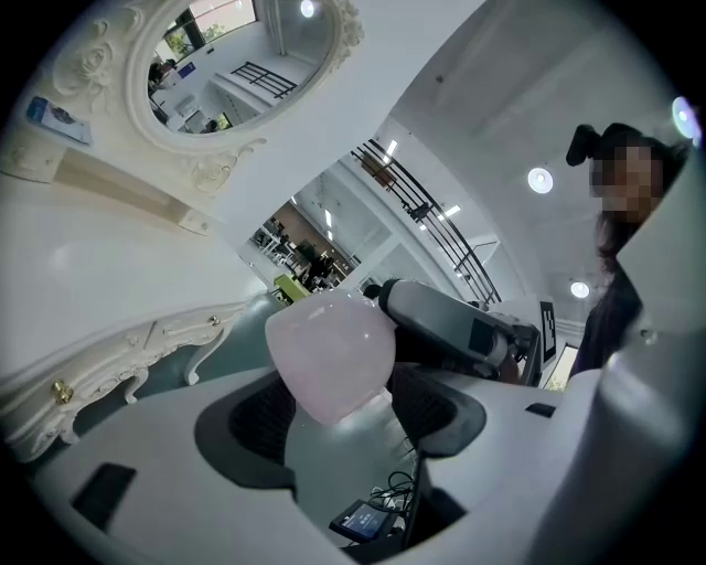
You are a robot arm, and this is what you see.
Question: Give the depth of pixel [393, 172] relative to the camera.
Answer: roughly 319.7 centimeters

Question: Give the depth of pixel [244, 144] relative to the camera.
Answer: roughly 41.6 centimeters

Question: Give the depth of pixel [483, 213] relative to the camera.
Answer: roughly 347.9 centimeters

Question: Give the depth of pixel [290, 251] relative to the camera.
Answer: roughly 543.0 centimeters

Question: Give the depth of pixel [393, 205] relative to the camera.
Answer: roughly 295.0 centimeters

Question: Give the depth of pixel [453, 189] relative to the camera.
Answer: roughly 388.0 centimeters

